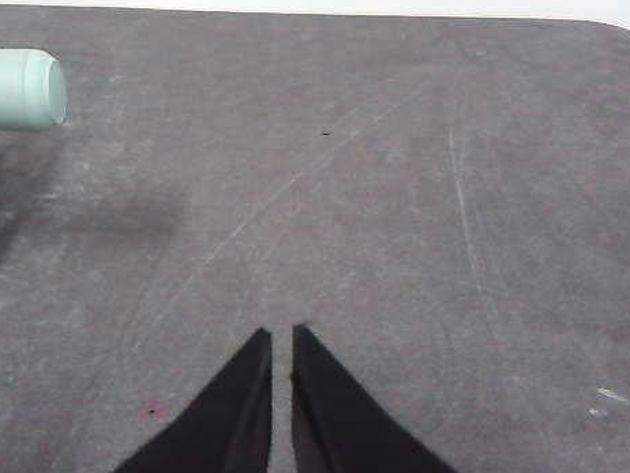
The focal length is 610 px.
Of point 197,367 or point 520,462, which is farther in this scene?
point 197,367

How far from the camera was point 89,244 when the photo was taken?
1.089 ft

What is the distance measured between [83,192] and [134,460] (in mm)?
323

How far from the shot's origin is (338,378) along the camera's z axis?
99 millimetres

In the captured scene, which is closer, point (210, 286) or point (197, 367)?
point (197, 367)

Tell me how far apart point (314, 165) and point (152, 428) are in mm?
224

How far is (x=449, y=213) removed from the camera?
38.6cm

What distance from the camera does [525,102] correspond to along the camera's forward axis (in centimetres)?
53.0

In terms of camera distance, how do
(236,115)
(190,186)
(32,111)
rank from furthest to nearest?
1. (236,115)
2. (190,186)
3. (32,111)

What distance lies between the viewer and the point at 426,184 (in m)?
0.412

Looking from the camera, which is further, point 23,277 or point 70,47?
point 70,47

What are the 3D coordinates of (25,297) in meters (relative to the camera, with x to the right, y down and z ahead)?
(-0.141, 0.030, 0.296)

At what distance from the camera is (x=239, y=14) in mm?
672

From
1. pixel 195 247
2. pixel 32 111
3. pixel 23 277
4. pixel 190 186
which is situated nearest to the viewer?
pixel 32 111

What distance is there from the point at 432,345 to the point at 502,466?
63 millimetres

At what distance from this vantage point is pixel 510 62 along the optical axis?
609 millimetres

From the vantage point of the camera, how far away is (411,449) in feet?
0.263

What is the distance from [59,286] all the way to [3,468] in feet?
0.326

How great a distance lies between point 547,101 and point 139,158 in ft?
1.142

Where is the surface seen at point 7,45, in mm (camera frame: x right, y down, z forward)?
(-286, -177, 550)

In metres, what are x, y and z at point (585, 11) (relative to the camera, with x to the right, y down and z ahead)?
(0.310, -0.259, 0.714)

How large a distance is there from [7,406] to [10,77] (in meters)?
0.131

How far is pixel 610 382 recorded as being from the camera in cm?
28.9
